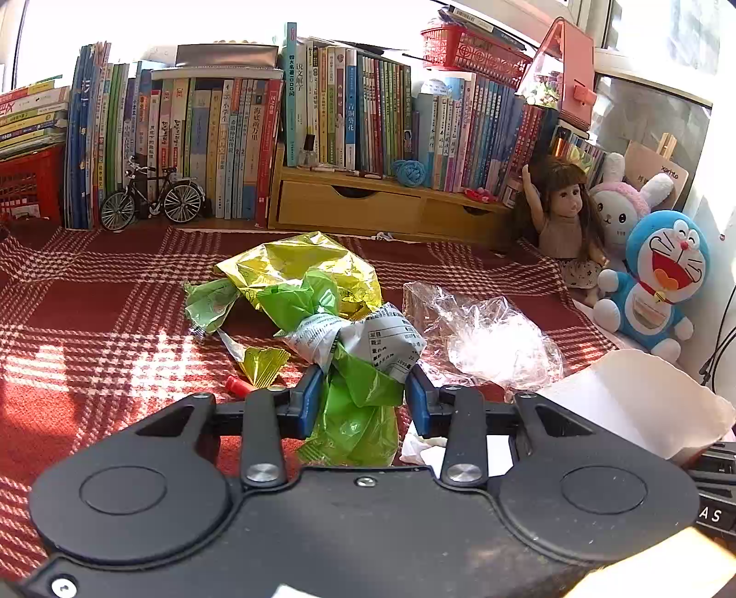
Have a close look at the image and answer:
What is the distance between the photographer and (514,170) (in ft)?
2.045

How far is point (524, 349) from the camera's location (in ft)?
0.972

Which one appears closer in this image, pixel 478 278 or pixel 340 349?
pixel 340 349

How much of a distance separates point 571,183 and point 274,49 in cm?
53.5

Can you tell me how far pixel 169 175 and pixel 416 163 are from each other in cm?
39.8

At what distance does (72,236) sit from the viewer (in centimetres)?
36.6

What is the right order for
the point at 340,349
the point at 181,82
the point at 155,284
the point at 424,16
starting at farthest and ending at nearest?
the point at 424,16
the point at 181,82
the point at 155,284
the point at 340,349

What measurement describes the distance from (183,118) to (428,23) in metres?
0.495

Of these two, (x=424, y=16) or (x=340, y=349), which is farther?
(x=424, y=16)

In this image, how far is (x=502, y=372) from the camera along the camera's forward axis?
28.7 cm

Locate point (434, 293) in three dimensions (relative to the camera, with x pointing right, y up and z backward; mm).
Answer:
(66, -3, -326)

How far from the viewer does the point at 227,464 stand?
7.58 inches

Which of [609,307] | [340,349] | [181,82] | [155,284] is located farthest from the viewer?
[609,307]

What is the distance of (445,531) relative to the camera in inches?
1.81

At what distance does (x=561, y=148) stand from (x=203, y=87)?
649 millimetres

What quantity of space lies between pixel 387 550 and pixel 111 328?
12.85 inches

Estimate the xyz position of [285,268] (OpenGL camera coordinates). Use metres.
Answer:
(-0.080, 0.022, -0.340)

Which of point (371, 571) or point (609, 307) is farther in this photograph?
point (609, 307)

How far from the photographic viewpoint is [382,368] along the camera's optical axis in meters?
0.128

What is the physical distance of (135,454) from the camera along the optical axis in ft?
0.186

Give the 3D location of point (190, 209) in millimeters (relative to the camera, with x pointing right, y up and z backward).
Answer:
(-279, 130, -488)

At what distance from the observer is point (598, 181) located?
589 millimetres

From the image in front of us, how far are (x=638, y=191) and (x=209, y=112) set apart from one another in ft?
2.600
